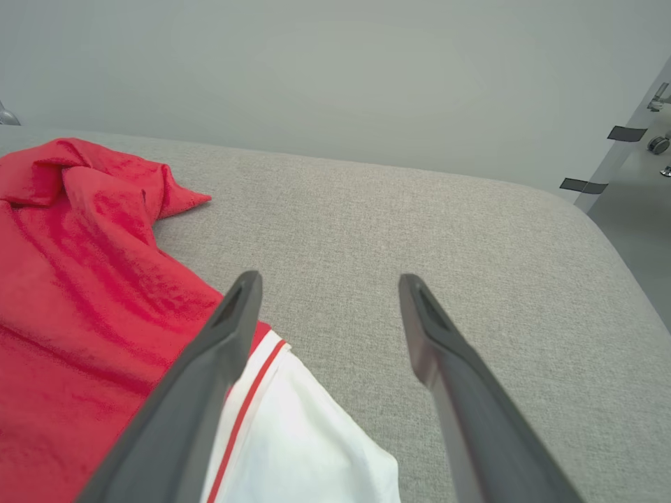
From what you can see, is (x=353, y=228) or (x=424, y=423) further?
(x=353, y=228)

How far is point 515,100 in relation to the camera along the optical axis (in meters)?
0.50

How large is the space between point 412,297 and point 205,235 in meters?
0.24

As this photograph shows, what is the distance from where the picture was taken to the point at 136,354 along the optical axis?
198mm

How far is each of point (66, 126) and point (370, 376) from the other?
85.3cm

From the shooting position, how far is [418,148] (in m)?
0.58

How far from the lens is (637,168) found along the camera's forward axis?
132.5 cm

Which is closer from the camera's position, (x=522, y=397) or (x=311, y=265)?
(x=522, y=397)

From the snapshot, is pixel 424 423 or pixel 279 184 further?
pixel 279 184

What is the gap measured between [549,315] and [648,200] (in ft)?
4.22

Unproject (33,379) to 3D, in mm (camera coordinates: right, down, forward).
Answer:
(-180, 77, 189)

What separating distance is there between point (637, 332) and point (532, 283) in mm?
87

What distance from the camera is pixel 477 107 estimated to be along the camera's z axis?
518 millimetres

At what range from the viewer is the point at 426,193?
1.272 feet

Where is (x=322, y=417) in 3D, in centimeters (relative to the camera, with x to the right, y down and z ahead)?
(-0.7, 9.1, 18.6)

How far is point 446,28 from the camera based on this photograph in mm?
453

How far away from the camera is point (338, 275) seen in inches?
10.98

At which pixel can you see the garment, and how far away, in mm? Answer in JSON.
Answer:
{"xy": [31, 300], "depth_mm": 205}
